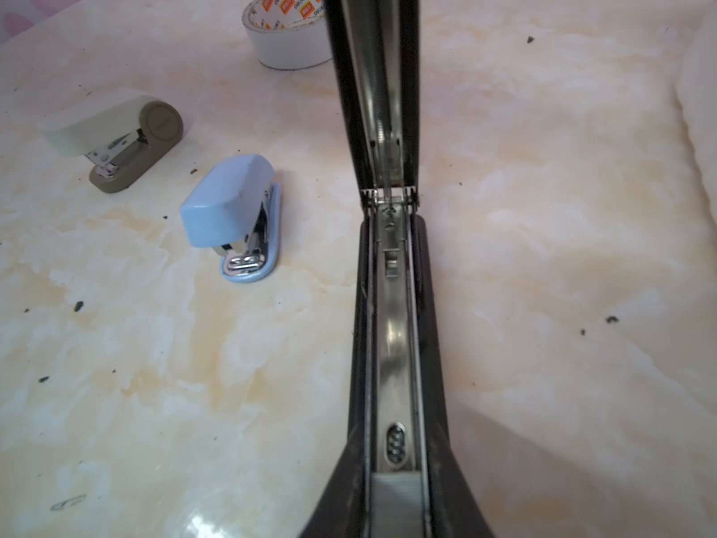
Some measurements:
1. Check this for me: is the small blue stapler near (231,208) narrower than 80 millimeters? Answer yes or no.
yes
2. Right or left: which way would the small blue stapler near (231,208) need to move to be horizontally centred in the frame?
right
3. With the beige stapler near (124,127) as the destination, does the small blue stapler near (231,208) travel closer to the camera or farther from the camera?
farther
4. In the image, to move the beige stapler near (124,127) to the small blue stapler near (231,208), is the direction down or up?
down
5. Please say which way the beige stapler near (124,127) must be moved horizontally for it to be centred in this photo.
right
